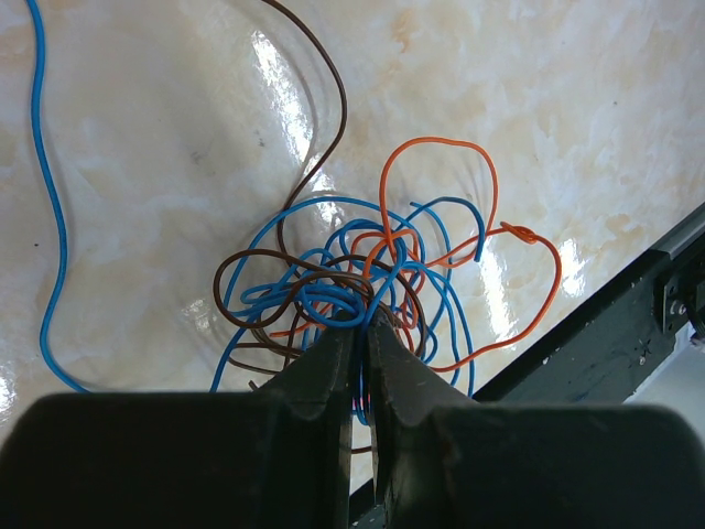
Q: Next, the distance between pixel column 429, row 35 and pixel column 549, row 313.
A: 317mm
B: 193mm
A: B
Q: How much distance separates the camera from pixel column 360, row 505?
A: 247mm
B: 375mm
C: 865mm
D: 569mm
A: A
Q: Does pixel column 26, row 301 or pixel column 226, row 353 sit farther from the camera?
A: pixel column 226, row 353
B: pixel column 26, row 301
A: A
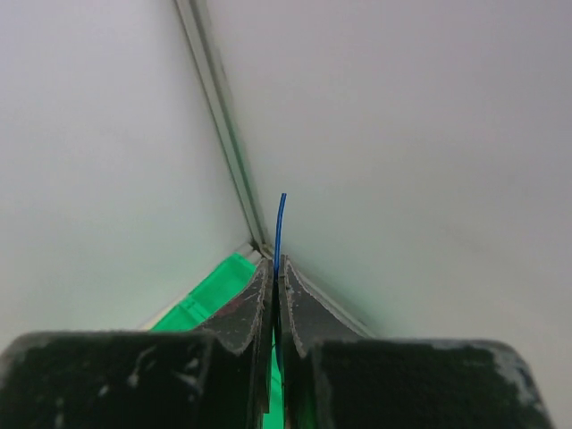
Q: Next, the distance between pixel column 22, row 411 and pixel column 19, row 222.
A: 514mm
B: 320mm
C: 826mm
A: A
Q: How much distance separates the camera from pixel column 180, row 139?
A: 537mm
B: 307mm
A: A
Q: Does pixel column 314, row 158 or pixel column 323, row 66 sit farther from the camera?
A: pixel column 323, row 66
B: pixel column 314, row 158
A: B
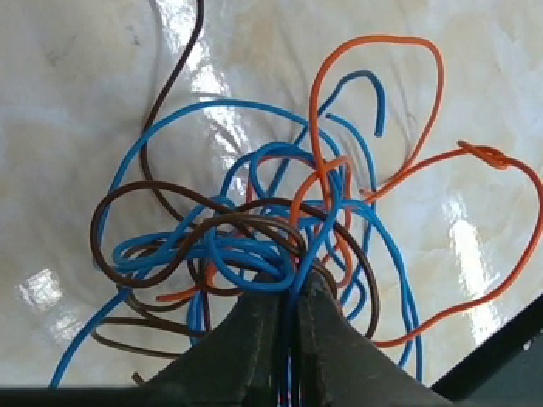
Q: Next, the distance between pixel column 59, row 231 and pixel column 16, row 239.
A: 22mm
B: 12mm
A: B
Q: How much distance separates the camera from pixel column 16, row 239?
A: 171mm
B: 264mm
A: A
